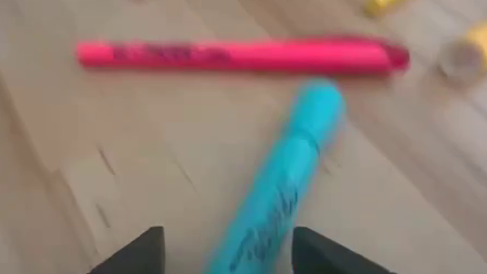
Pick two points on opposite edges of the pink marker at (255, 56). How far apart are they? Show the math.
True size ~ 13.7 cm
Edges: (77, 56), (409, 56)
Size in the image = 409 - 77 = 332 px
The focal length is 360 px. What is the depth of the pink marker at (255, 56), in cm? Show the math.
Depth = focal length * true size / size in the image = 360 * 13.7 / 332 = 14.9 cm
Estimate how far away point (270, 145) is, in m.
0.136
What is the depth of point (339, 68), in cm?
14.7
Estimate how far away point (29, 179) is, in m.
0.128
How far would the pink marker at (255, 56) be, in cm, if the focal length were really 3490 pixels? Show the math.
Depth = focal length * true size / size in the image = 3490 * 13.7 / 332 = 144.0 cm
